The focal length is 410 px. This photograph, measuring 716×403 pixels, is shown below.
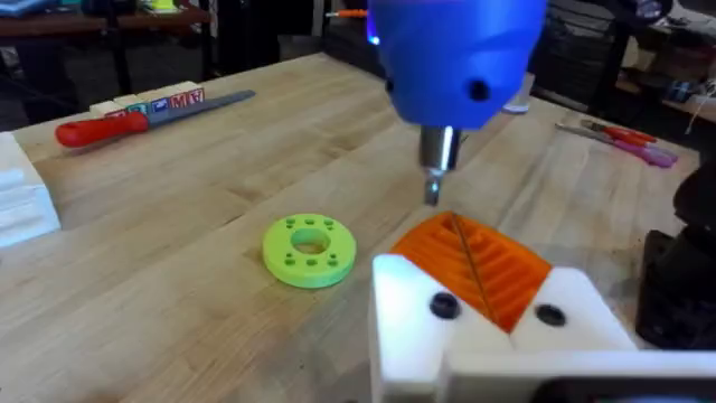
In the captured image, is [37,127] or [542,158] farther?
[542,158]

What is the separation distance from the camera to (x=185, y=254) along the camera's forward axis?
37.7 cm

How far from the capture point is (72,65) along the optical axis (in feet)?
9.28

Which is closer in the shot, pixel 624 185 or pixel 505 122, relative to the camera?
pixel 624 185

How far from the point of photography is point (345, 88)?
0.77 meters

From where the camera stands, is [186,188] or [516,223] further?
[516,223]

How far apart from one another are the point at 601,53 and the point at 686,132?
45.6 cm

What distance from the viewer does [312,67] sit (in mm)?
838

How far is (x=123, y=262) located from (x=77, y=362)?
0.318 ft

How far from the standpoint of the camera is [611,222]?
52.9cm

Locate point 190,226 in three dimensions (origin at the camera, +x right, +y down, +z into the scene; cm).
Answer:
(-16.4, 2.1, 40.8)

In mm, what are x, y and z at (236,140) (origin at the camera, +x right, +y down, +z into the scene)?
(-162, -89, 559)

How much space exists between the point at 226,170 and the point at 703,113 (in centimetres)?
183.0

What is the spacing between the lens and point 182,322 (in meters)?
0.32

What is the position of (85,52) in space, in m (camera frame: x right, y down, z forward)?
(-2.024, -1.153, 3.060)

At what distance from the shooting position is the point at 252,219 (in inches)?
16.90

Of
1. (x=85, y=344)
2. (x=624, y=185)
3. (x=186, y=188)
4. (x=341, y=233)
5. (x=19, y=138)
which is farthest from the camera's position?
(x=624, y=185)

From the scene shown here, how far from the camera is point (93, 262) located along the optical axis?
1.164 feet

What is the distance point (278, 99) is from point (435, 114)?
2.063ft

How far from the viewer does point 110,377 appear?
27.7cm

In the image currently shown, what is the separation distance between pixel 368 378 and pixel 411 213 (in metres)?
0.22

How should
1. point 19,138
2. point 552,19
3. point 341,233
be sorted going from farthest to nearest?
point 552,19, point 19,138, point 341,233

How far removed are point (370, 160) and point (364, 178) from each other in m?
0.05
